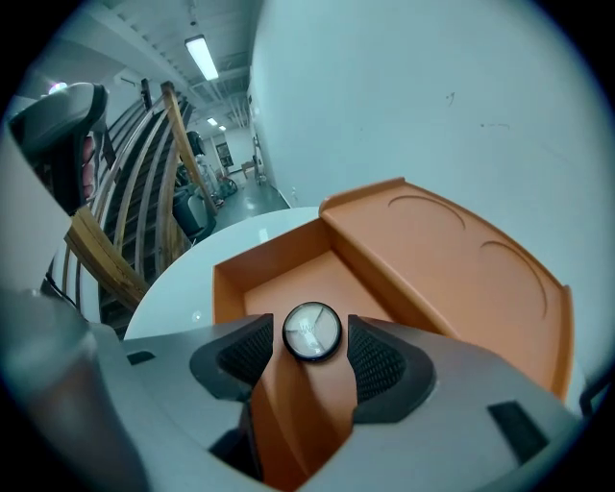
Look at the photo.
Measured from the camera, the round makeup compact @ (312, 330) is eleven centimetres away.
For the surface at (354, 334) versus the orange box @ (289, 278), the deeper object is the orange box @ (289, 278).
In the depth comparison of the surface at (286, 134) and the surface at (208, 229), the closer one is the surface at (286, 134).
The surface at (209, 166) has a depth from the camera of two hundred thirty centimetres.
